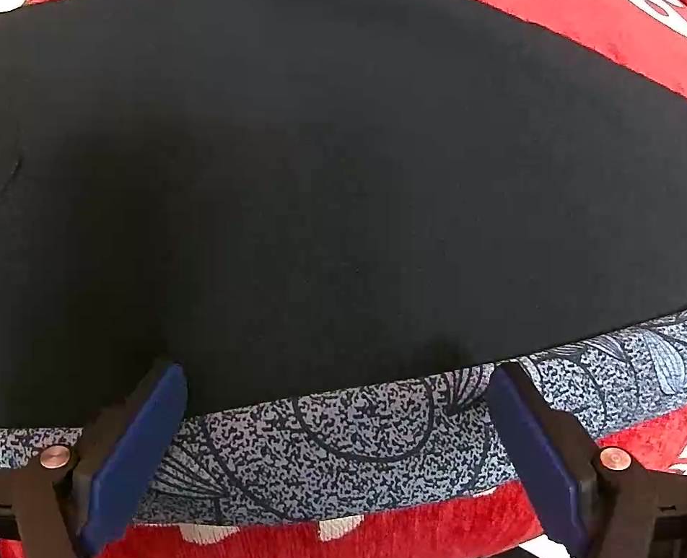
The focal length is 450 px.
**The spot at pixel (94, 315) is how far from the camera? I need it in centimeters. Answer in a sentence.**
In camera coordinates, the spot at pixel (94, 315) has a depth of 11.3 centimeters.

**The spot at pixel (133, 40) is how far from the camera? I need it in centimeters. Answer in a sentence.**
In camera coordinates, the spot at pixel (133, 40) has a depth of 13.1 centimeters.

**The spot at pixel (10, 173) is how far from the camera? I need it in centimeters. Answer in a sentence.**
In camera coordinates, the spot at pixel (10, 173) has a depth of 11.4 centimeters.

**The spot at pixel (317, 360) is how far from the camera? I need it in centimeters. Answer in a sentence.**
In camera coordinates, the spot at pixel (317, 360) has a depth of 12.3 centimeters.

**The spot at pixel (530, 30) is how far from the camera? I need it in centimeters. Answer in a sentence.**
In camera coordinates, the spot at pixel (530, 30) has a depth of 17.2 centimeters.

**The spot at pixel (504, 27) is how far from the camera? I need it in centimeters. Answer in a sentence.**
In camera coordinates, the spot at pixel (504, 27) has a depth of 16.7 centimeters.

